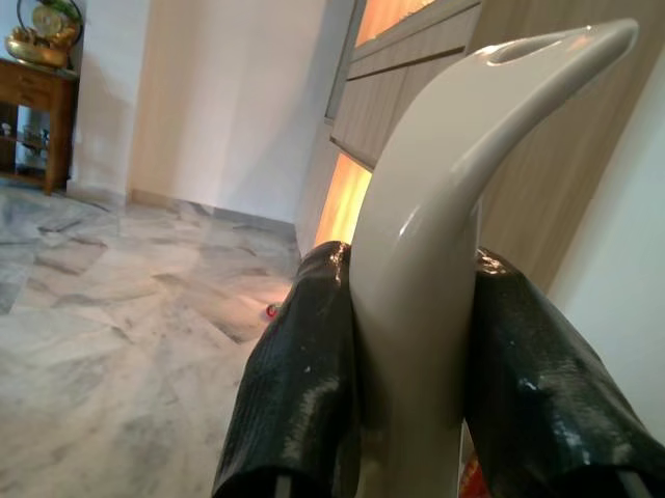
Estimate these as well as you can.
please estimate depth for the surface at (635, 88)
Don't use digits.
Answer: nine hundred twenty-four millimetres
Is the surface at (377, 220) more in the foreground than the surface at (567, 258)?
Answer: yes
The surface at (427, 100) — depth? Don't use digits.
Answer: seventy millimetres
Tell me the distance from the viewpoint to the surface at (401, 348). Don't use digits.
Answer: sixty-five millimetres
How long would a straight line from the surface at (382, 287) to the surface at (401, 348) be? Don't use digits.
Answer: ten millimetres
Find out if the surface at (382, 287) is farther than 30 millimetres from the camera
Answer: yes
